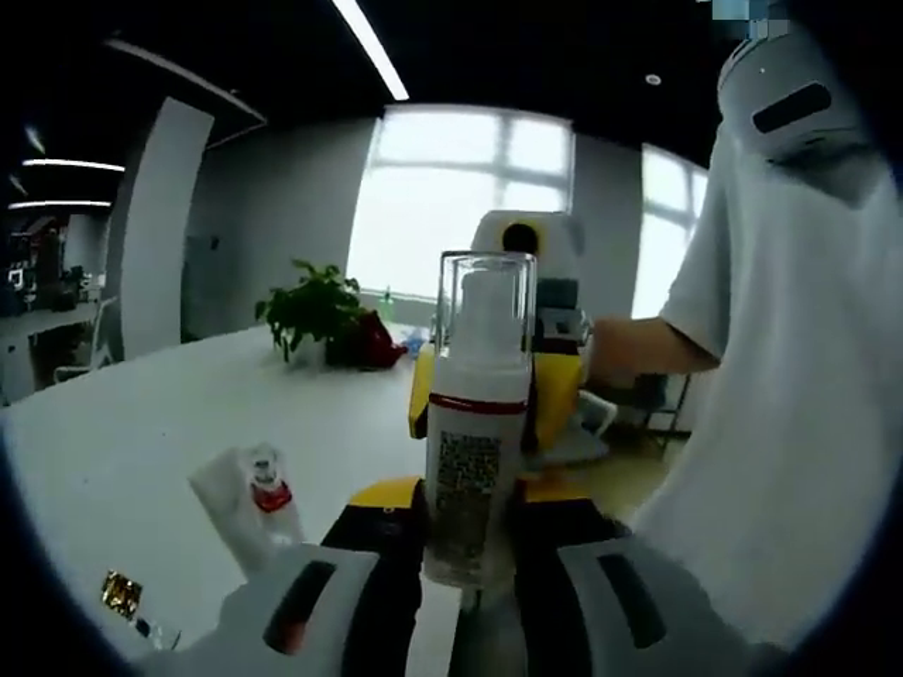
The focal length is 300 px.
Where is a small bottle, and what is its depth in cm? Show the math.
Location: (487, 289)
Edge pixels: (427, 414), (524, 423)
Size in pixels = sqrt((524 - 427)^2 + (423 - 414)^2) = 97 px
Real size ≈ 2.9 cm
Depth = focal length * real size / size in pixels = 300 * 2.9 / 97 = 9.0 cm
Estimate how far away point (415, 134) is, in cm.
216.3
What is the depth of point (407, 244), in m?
2.375
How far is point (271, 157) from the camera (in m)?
2.201
